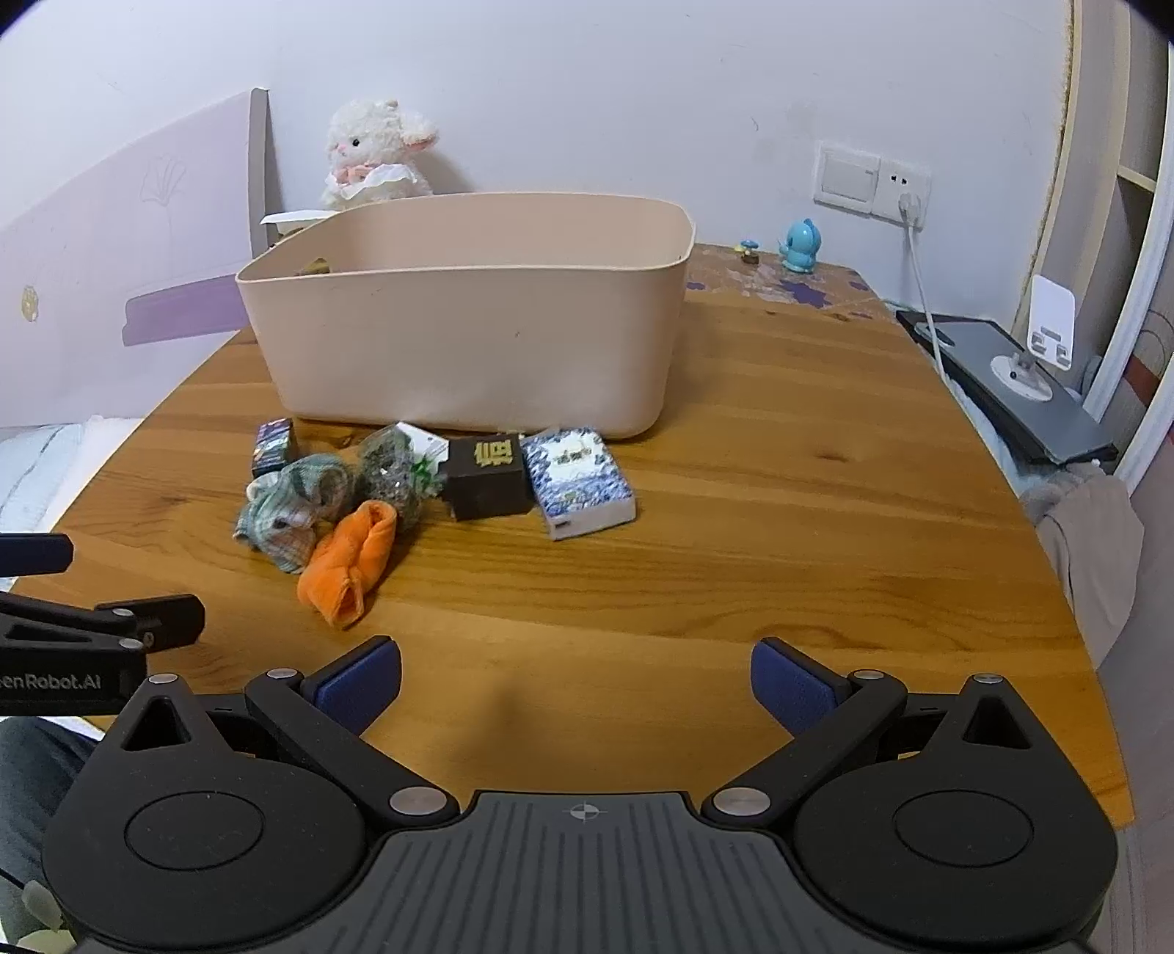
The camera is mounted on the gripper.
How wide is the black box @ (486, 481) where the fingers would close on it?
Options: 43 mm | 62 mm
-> 43 mm
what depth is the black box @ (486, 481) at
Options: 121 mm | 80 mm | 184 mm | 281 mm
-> 281 mm
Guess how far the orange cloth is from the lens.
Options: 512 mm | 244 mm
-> 244 mm
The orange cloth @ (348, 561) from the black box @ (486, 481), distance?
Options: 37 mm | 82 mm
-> 82 mm
